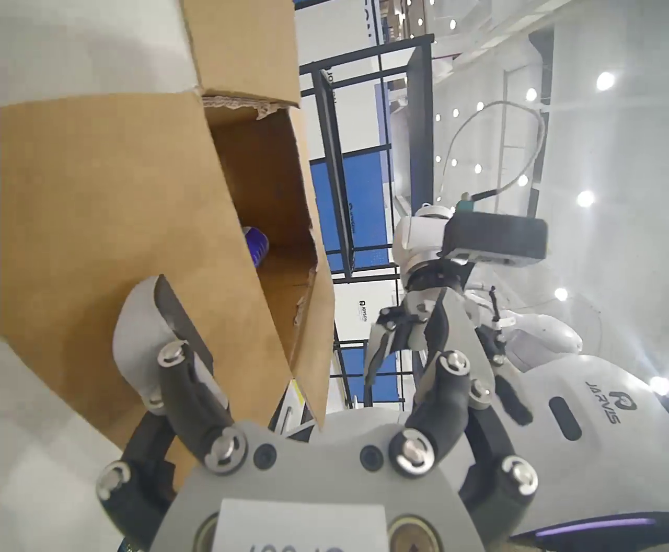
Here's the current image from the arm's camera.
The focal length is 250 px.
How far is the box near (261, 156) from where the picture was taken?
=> Maybe 0.368 m.
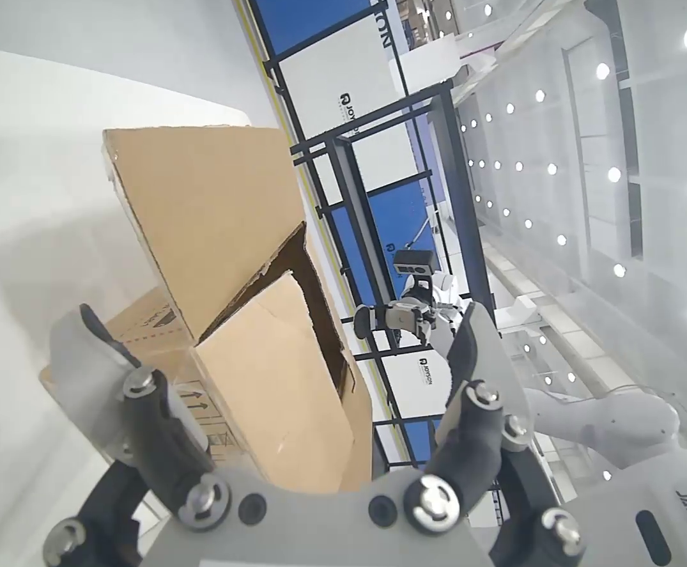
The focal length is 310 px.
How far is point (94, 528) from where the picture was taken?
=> Maybe 0.061 m.
